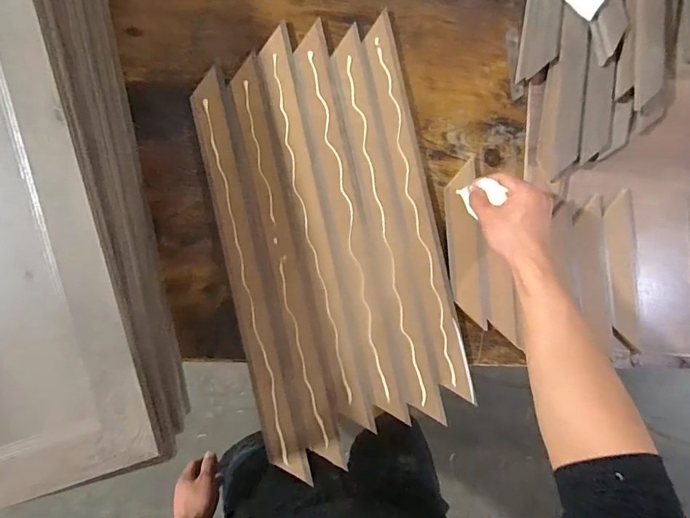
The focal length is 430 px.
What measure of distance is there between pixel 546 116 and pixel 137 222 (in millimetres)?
535

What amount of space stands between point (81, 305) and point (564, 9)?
0.683m

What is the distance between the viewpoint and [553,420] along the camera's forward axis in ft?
1.341

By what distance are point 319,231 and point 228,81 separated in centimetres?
21.9

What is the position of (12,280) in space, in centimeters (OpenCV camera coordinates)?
(-26.8, 1.7, 34.4)

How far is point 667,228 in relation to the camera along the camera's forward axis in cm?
62.6

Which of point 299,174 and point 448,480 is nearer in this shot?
point 299,174

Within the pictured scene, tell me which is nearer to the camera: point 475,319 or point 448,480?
point 475,319

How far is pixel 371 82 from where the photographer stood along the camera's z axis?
21.99 inches

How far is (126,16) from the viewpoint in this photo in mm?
520

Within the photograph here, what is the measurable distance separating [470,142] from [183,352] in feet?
1.503

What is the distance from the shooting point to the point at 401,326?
546 millimetres

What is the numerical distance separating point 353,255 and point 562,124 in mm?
343

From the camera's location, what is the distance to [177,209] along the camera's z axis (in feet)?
1.685

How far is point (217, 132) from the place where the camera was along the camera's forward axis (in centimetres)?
52.7

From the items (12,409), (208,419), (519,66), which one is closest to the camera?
(12,409)

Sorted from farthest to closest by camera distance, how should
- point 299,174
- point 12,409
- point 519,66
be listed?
point 519,66, point 299,174, point 12,409

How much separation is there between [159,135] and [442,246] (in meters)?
0.381

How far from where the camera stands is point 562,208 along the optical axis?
592 millimetres

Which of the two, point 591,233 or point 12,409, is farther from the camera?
point 591,233

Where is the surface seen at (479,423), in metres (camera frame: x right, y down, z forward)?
(0.451, 0.554, 1.436)

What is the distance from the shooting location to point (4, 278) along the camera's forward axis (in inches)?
13.52

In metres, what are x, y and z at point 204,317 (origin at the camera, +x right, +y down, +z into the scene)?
(-0.171, 0.071, 0.520)
